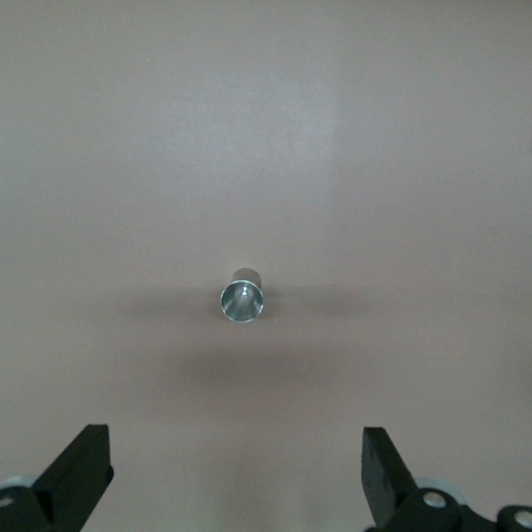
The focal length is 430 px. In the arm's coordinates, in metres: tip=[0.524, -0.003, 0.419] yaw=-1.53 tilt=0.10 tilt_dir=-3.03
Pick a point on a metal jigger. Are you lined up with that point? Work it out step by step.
Metal jigger: pixel (243, 298)
Where the gripper would land: (255, 257)
Offset right in the image ≈ -0.013 m
Offset up in the image ≈ -0.031 m
Image right, in the arm's axes = (cos(yaw), sin(yaw)) = (cos(-1.53), sin(-1.53)) = (0.041, -0.999)
Image up, in the arm's axes = (-sin(yaw), cos(yaw)) = (0.999, 0.041)
Move = offset right * image right + offset up * image up = -0.013 * (0.041, -0.999) + (-0.031) * (0.999, 0.041) = (-0.032, 0.012) m
Goal = tip + move = (0.524, -0.003) + (-0.032, 0.012) = (0.492, 0.009) m
Length of the move = sqrt((-0.032)^2 + 0.012^2) = 0.034 m
Lined up (within 0.02 m)? 0.034 >= 0.02, so no
